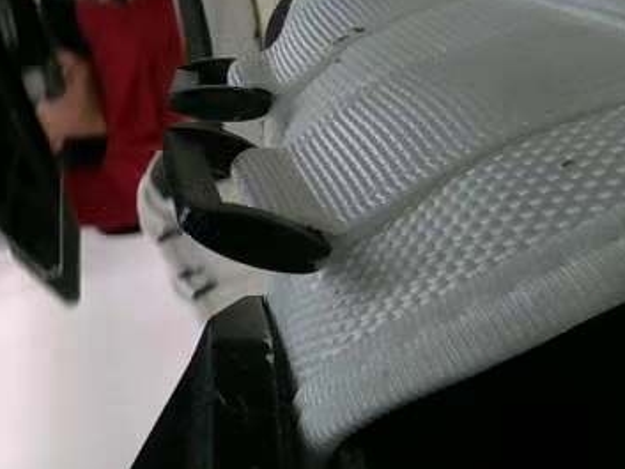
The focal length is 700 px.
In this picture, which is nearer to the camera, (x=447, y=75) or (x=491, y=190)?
(x=491, y=190)

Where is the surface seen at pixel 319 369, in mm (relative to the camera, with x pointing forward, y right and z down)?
(66, 1, 13)

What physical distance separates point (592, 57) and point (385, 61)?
0.030 m

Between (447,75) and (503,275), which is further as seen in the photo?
(447,75)

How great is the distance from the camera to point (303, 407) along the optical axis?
0.064 metres

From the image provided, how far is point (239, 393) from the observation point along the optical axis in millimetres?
64

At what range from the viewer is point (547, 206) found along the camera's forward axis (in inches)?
2.77

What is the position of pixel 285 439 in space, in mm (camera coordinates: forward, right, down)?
(61, -2, 18)

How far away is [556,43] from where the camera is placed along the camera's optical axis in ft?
0.317

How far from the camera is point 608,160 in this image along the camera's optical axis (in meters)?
0.074

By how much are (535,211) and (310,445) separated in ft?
0.102

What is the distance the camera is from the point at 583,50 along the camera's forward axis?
0.093m

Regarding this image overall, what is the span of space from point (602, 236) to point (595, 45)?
0.038 m

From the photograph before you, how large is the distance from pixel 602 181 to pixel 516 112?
17mm

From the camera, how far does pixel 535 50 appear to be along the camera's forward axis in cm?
9.6

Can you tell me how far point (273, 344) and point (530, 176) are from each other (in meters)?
0.031

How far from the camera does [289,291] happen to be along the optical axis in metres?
0.077

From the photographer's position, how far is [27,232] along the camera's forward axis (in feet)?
0.594

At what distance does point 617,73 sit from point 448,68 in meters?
0.021

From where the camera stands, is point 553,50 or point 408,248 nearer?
point 408,248

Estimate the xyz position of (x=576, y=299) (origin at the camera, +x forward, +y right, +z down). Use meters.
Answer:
(0.062, 0.022, 0.006)
